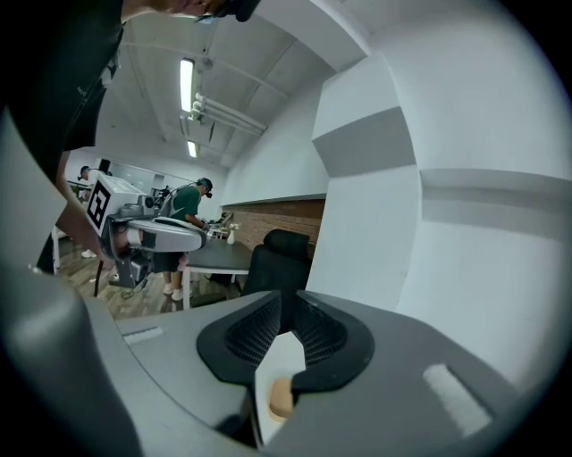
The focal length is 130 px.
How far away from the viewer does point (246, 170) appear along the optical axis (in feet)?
8.322

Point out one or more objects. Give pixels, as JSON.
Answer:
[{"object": "container", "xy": [279, 396]}]

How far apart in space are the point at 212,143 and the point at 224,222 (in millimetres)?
2523

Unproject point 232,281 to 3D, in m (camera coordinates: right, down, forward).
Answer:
(-0.998, 1.052, 2.282)

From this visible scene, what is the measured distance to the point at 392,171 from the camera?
1.350ft

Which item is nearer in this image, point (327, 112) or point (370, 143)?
point (370, 143)

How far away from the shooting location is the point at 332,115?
1.638 ft

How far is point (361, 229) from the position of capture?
489mm

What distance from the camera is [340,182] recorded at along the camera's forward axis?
61.1 cm

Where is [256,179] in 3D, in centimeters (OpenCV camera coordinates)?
(-43.1, -64.4, 185.8)

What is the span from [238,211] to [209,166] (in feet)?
9.121

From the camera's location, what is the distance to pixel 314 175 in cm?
85.7

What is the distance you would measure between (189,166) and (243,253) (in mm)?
4420

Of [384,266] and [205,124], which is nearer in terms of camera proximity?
[384,266]

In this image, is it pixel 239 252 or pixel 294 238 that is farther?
pixel 239 252

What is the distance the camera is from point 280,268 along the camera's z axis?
877mm

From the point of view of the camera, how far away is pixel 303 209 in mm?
1106

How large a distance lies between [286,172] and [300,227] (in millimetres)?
520
